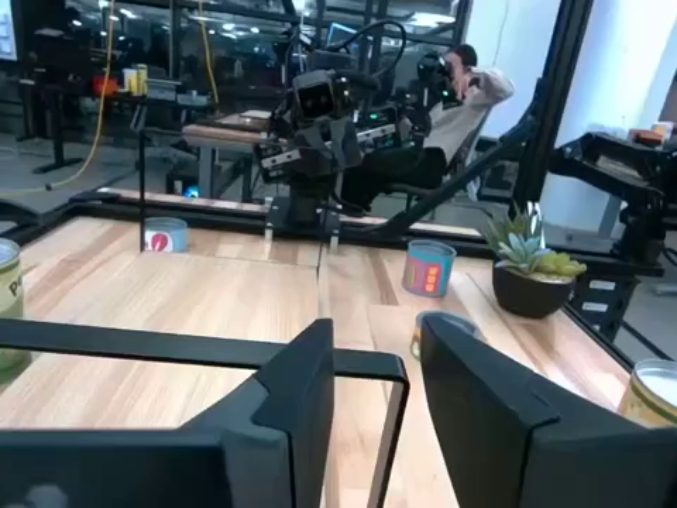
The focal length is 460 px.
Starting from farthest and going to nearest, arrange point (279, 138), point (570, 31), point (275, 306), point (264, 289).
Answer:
point (570, 31)
point (279, 138)
point (264, 289)
point (275, 306)

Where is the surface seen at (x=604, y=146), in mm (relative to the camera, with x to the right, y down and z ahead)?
(431, -175, 744)

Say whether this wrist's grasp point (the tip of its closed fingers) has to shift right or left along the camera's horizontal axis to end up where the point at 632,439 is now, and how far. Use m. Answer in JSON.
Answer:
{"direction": "right", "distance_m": 0.018}

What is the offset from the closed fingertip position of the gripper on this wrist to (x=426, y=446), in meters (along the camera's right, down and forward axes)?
(0.059, 0.127, 0.237)

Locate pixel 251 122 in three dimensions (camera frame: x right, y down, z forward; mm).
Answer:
(-431, -653, 2265)

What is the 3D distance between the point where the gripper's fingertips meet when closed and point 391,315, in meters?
0.44

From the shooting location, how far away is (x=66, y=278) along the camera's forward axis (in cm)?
51.8

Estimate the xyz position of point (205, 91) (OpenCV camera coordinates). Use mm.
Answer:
(-1039, -1267, 3543)

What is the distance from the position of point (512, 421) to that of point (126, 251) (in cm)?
63.6

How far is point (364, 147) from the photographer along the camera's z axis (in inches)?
23.34

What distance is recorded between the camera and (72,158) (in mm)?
3749

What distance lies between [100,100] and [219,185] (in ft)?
6.59

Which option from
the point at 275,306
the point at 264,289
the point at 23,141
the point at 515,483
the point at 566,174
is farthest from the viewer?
the point at 23,141

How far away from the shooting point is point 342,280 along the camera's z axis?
0.63 m

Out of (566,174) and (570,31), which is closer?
(570,31)

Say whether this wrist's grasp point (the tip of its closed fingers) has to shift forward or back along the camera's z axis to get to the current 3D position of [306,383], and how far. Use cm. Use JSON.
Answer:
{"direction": "back", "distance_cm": 3.7}

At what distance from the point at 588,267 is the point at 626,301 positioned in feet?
0.37

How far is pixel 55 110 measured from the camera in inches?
143.20

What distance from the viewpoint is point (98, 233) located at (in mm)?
664

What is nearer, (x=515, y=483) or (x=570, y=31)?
(x=515, y=483)

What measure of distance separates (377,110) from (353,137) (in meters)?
0.05

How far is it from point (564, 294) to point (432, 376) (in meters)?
0.54

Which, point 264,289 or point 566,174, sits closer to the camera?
point 264,289

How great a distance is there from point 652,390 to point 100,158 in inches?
164.16

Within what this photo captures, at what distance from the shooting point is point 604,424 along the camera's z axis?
59mm

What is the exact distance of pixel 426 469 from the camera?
1.065ft

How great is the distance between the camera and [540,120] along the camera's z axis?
72.8 cm
